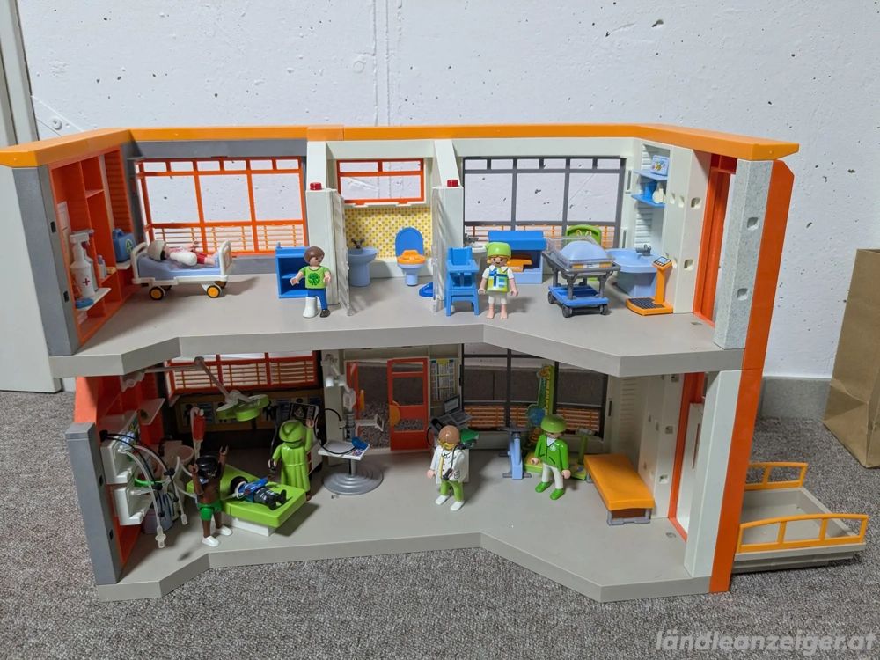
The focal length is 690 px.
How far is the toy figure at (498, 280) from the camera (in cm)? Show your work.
Opposite edges: (490, 242), (503, 319)
Physical size ≈ 5.8 cm
Size in pixels = √((503 - 490)² + (319 - 242)²) = 78 px
Depth = focal length · physical size / size in pixels = 690 · 5.8 / 78 = 51.3 cm
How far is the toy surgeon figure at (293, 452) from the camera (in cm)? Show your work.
Opposite edges: (293, 418), (290, 485)
Physical size ≈ 5.9 cm
Size in pixels = √((293 - 290)² + (485 - 418)²) = 67 px
Depth = focal length · physical size / size in pixels = 690 · 5.9 / 67 = 60.8 cm
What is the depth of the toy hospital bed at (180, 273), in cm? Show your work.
Opposite edges: (130, 265), (231, 262)
Physical size ≈ 8.3 cm
Size in pixels = √((231 - 130)² + (265 - 262)²) = 101 px
Depth = focal length · physical size / size in pixels = 690 · 8.3 / 101 = 56.7 cm
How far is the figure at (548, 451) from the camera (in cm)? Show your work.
Opposite edges: (546, 415), (554, 500)
Physical size ≈ 7.3 cm
Size in pixels = √((554 - 546)² + (500 - 415)²) = 85 px
Depth = focal length · physical size / size in pixels = 690 · 7.3 / 85 = 59.3 cm
